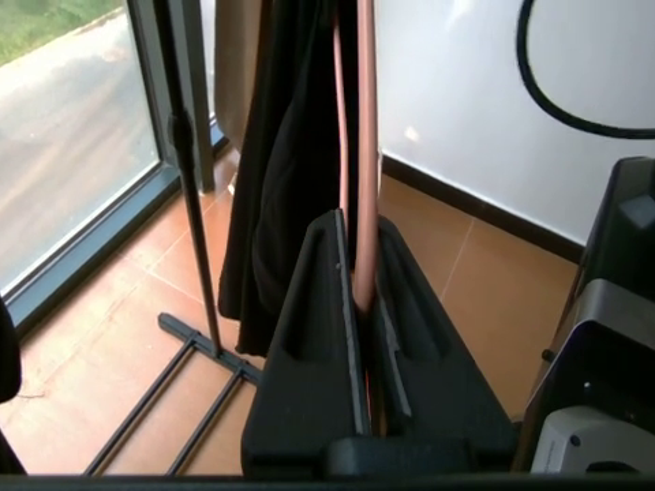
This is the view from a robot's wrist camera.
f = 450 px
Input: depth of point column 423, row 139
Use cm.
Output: Roughly 144.6cm.
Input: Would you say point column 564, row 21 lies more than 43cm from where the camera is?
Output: Yes.
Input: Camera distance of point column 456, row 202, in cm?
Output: Roughly 151.9cm.
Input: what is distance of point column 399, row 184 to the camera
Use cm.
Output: Roughly 155.1cm.
